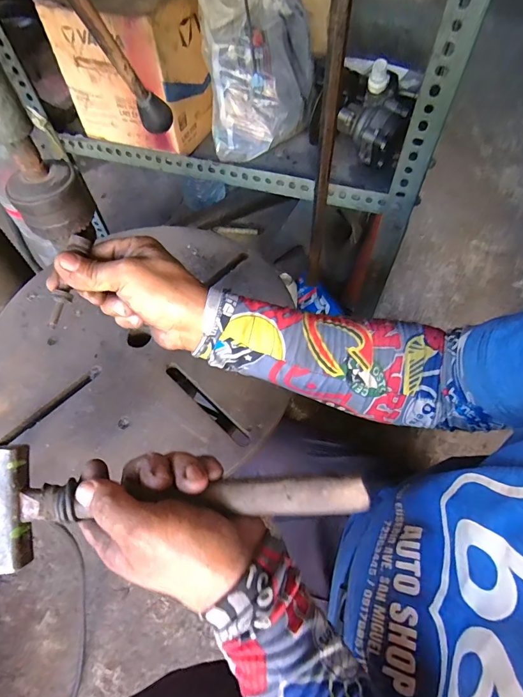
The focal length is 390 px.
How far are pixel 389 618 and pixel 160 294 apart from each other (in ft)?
0.967

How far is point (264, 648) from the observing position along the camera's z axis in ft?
0.704

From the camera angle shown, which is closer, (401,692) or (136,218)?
(401,692)

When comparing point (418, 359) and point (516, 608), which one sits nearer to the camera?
point (516, 608)

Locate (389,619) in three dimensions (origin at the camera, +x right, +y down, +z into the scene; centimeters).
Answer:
(9.5, 20.0, 29.7)

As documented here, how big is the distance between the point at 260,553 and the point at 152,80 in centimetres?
60.4

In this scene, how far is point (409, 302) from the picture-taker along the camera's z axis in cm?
113.3

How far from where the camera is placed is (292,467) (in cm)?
60.3

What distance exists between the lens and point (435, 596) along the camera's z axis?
10.93 inches

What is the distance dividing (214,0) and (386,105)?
0.856 feet

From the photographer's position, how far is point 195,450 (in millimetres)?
407

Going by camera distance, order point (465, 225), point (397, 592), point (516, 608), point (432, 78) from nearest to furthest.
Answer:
point (516, 608) → point (397, 592) → point (432, 78) → point (465, 225)

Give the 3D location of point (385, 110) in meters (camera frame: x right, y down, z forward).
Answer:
(0.168, -0.327, 0.520)

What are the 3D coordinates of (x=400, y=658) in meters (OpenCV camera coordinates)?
(0.096, 0.215, 0.279)

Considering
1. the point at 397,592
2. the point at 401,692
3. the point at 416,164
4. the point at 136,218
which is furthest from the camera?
the point at 136,218

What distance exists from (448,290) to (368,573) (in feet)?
3.105

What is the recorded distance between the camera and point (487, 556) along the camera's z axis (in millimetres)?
241

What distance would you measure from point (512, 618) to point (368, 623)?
12.4 cm

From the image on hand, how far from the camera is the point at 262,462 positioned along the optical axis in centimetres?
60.4

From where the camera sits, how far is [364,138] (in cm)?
53.9

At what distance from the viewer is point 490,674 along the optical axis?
205 millimetres

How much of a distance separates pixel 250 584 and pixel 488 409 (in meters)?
0.203

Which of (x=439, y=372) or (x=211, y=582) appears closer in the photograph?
(x=211, y=582)
